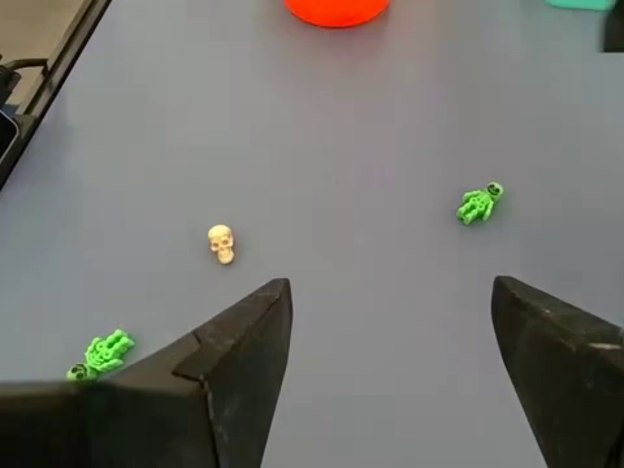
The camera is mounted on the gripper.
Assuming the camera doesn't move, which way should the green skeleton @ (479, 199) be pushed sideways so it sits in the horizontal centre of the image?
left

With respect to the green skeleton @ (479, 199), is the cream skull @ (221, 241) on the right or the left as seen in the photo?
left

